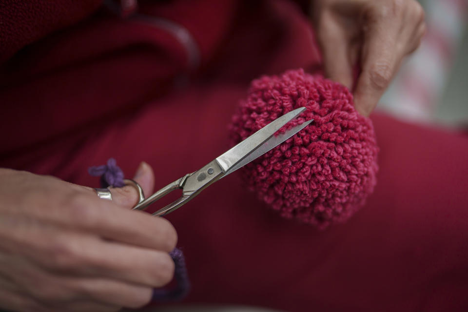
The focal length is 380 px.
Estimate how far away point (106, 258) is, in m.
0.190
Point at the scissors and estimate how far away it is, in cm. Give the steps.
Location: (223, 164)
Edge pixels: (132, 208), (312, 120)
Size in the image = √((312 - 132)² + (208 - 120)²) = 200 px
Physical size ≈ 11.6 cm
Distance = focal length × physical size / size in the image = 380 × 11.6 / 200 = 22.0 cm
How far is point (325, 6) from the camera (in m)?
0.291
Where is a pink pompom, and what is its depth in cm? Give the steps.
Location: (312, 152)
Edge pixels: (271, 76), (347, 218)
Size in the image = √((347 - 271)² + (218 - 76)²) = 161 px
Physical size ≈ 9.4 cm
Distance = focal length × physical size / size in the image = 380 × 9.4 / 161 = 22.2 cm
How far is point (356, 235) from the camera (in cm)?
26.7
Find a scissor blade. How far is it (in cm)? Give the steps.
Location: (255, 142)
Edge pixels: (221, 166), (304, 107)
Size in the image = √((304 - 221)² + (166 - 107)²) = 102 px
Physical size ≈ 5.9 cm
Distance = focal length × physical size / size in the image = 380 × 5.9 / 102 = 22.0 cm
